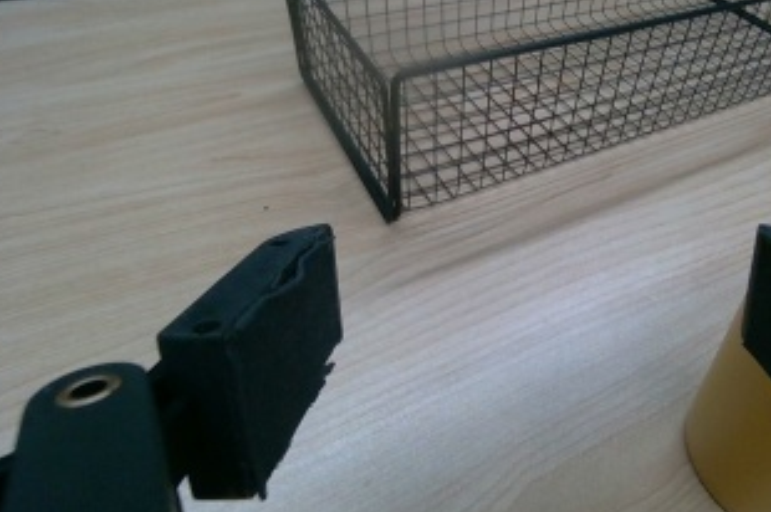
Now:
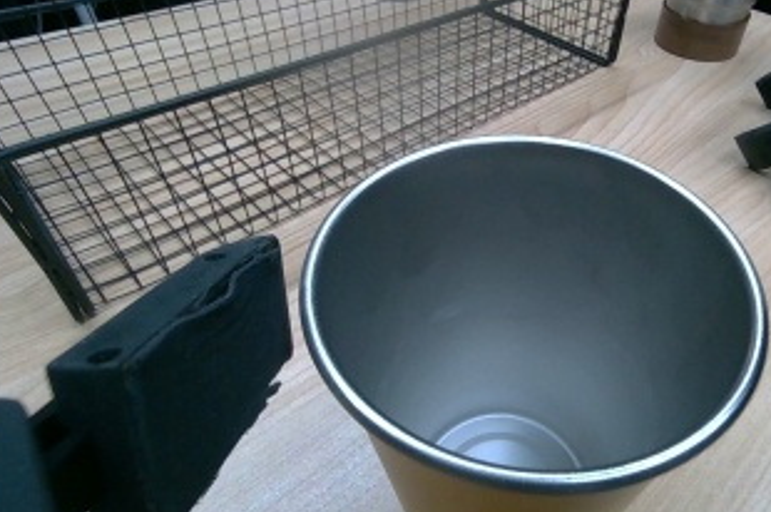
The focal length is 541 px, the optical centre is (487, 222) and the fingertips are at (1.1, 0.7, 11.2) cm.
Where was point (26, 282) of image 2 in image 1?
[340, 180]
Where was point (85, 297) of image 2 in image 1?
[400, 202]
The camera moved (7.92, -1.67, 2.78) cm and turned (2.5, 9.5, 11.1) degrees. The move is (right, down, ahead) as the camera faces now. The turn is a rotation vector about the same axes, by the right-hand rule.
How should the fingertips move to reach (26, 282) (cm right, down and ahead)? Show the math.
Same point in image 1: (340, 180)
Lens distortion: small
Without the rotation = (340, 180) rotated by (-2.5, -9.5, -11.1) degrees = (235, 242)
Shift in x = 235 − 26 = 209 px
Pixels from centre = 235 − 487 = -252 px
Depth = (focal length × move right − pixels from centre × move ahead) / shift = (541 × 7.92 − (-252) × 2.78) / 209 = (4284.72 − (-700.56)) / 209 = 4985.28 / 209 = 23.9 cm
Right of the camera ≈ -20.7 cm
Down from the camera ≈ 2.7 cm
Offset = (right, down, depth) − fingertips = (-20.7, 2.7, 23.9) − (1.1, 0.7, 11.2) = (-21.8, 2.0, 12.7) cm
Between the fingers? no
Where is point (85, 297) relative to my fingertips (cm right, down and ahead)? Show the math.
Same point in image 1: (400, 202)
Lens distortion: small
Without the rotation = (400, 202) rotated by (-2.5, -9.5, -11.1) degrees = (305, 252)
Shift in x = 305 − 85 = 220 px
Pixels from centre = 305 − 487 = -182 px
Depth = (focal length × move right − pixels from centre × move ahead) / shift = (541 × 7.92 − (-182) × 2.78) / 220 = (4284.72 − (-505.96)) / 220 = 4790.68 / 220 = 21.8 cm
Right of the camera ≈ -16.4 cm
Down from the camera ≈ 3.0 cm
Offset = (right, down, depth) − fingertips = (-16.4, 3.0, 21.8) − (1.1, 0.7, 11.2) = (-17.5, 2.3, 10.6) cm
Between the fingers? no
